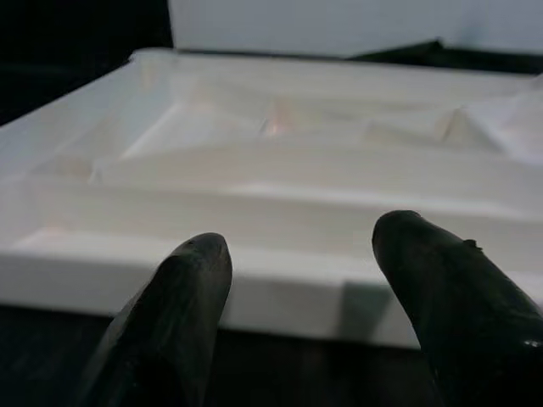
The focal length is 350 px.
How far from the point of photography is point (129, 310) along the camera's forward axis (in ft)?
0.21

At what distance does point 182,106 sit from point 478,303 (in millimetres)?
296

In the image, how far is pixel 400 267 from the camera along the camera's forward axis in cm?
8.6

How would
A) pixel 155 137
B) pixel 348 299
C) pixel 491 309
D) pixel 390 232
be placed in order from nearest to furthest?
pixel 491 309 → pixel 390 232 → pixel 348 299 → pixel 155 137

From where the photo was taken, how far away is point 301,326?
0.13 meters

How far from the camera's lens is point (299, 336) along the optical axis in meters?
0.14

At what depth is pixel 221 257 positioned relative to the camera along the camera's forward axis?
0.09m

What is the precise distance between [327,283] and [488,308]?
0.07 metres

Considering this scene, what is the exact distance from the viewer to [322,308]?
12.6cm

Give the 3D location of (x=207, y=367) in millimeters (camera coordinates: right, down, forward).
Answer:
(-14, 36, 74)

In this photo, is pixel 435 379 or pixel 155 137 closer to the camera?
pixel 435 379

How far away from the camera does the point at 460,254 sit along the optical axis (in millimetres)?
72

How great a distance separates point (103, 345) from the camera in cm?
5.9

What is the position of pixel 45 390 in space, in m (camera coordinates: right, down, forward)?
(-0.084, 0.069, 0.127)

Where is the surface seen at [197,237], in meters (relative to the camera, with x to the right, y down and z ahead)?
(-0.021, 0.010, 0.096)

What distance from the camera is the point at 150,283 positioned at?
0.223 feet

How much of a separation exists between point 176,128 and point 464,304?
0.846ft

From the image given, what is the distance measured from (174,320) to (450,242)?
0.06 m

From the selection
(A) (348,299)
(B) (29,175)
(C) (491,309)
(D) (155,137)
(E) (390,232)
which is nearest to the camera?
(C) (491,309)

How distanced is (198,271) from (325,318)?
6.9 cm

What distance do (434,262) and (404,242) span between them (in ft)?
0.04

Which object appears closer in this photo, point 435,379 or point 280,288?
point 435,379
